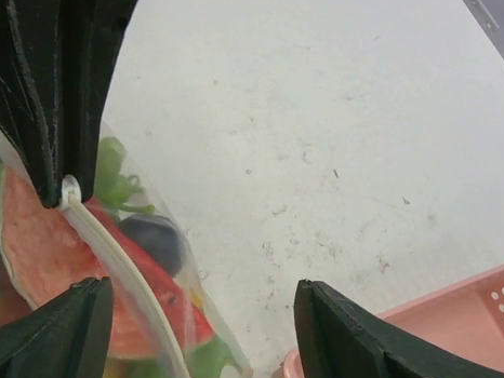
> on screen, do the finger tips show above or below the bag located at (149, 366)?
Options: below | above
above
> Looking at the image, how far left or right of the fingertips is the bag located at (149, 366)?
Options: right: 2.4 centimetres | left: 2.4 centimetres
left: 2.4 centimetres
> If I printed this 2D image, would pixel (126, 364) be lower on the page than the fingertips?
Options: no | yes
yes
